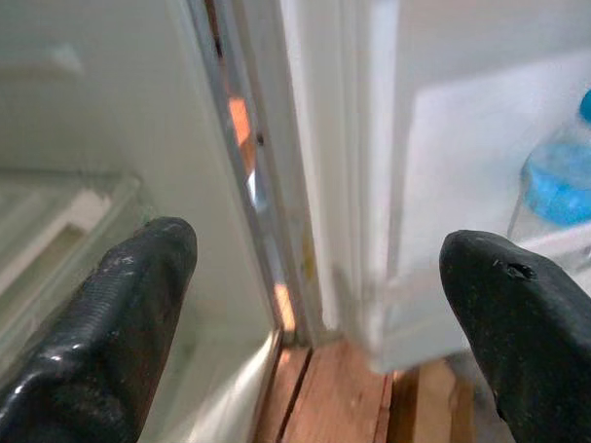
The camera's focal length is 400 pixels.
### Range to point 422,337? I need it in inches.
About 13.4 inches.

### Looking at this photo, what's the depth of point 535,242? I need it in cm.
About 32.0 centimeters.

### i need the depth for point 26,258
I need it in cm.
About 23.5 centimeters.

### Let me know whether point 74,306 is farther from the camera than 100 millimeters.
No.

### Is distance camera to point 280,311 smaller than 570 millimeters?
Yes.

